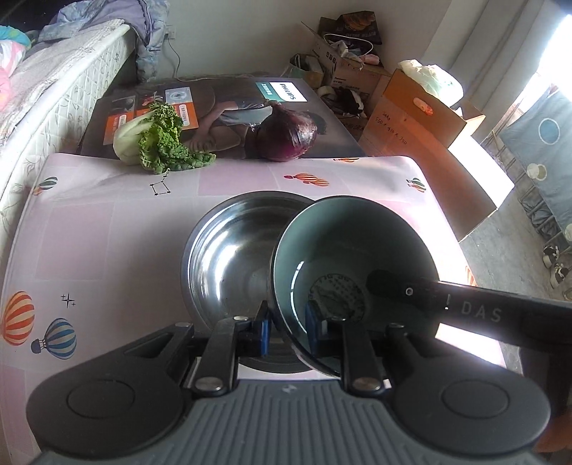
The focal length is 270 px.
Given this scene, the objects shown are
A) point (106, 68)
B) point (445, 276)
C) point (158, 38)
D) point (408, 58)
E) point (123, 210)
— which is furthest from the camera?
point (408, 58)

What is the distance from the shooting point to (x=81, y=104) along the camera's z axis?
1.635 ft

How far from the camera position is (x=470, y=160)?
0.692 metres

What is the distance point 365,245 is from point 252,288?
0.107 meters

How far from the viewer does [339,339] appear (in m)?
0.096

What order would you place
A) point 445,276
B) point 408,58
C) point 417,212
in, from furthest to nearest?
point 408,58 > point 417,212 > point 445,276

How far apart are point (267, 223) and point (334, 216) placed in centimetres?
9.4

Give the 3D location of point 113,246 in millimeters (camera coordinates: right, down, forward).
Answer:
(-182, 3, 234)

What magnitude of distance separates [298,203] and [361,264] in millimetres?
92

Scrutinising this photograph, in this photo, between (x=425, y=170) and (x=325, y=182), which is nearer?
(x=325, y=182)

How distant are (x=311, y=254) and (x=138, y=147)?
293 millimetres

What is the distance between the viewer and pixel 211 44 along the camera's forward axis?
44.13 inches

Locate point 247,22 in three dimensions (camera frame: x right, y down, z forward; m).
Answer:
(-0.219, -1.197, 1.055)

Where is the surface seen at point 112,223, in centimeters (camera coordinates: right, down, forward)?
(-19.3, -2.3, 24.7)

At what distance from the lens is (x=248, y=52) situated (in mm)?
1222

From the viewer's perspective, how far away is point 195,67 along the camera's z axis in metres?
1.218

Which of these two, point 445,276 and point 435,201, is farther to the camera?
point 435,201

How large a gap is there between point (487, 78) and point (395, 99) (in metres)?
0.605

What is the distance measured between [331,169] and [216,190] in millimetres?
179

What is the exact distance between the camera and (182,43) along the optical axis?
106.5 cm

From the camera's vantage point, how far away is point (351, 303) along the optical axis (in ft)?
0.589

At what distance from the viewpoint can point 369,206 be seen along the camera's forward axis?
172mm

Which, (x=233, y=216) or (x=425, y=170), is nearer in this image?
(x=233, y=216)
